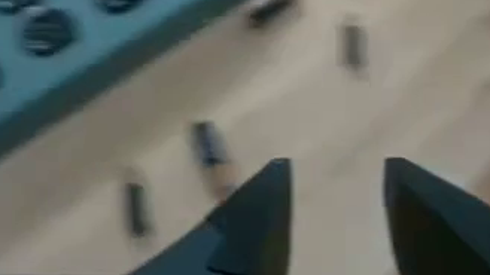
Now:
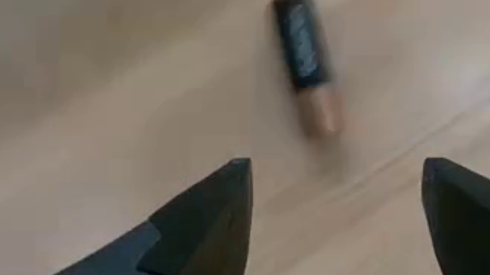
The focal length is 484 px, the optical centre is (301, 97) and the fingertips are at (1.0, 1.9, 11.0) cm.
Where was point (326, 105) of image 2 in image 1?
[227, 172]
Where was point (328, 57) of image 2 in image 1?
[227, 151]
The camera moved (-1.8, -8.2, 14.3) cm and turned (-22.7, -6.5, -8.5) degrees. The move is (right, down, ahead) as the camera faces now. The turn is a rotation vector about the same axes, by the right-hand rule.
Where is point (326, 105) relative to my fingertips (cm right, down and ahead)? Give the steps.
Match in image 1: (227, 172)
Lens distortion: small
With the camera's turn undone = (227, 172) rotated by (22.7, 6.5, 8.5) degrees = (286, -30)
Parallax in y = -30 - 105 = -135 px
Pixels from centre = -30 - 97 = -127 px
Depth = (focal length * move down - pixels from centre * move ahead) / parallax = (484 * (-8.2) - (-127) * 14.3) / (-135) = (-3968.8 - (-1816.1)) / (-135) = -2152.7 / (-135) = 15.9 cm
Right of the camera = (x - centre x) * depth / focal length = (326 - 301) * 15.9 / 484 = 0.8 cm
Down from the camera = (y - centre y) * depth / focal length = (105 - 97) * 15.9 / 484 = 0.3 cm
From the fingertips = (right, down, depth) - fingertips = (0.8, 0.3, 15.9) - (1.0, 1.9, 11.0) = (-0.2, -1.6, 4.9) cm
Would the fingertips close on that exact spot? no
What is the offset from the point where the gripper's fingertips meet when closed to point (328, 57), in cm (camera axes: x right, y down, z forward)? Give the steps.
Match in image 1: (227, 151)
Lens distortion: small
With the camera's turn undone = (227, 151) rotated by (22.7, 6.5, 8.5) degrees = (289, -52)
Parallax in y = -52 - 57 = -109 px
Pixels from centre = -52 - 97 = -149 px
Depth = (focal length * move down - pixels from centre * move ahead) / parallax = (484 * (-8.2) - (-149) * 14.3) / (-109) = (-3968.8 - (-2130.7)) / (-109) = -1838.1 / (-109) = 16.9 cm
Right of the camera = (x - centre x) * depth / focal length = (328 - 301) * 16.9 / 484 = 0.9 cm
Down from the camera = (y - centre y) * depth / focal length = (57 - 97) * 16.9 / 484 = -1.4 cm
From the fingertips = (right, down, depth) - fingertips = (0.9, -1.4, 16.9) - (1.0, 1.9, 11.0) = (-0.1, -3.3, 5.9) cm
Would the fingertips close on that exact spot? no
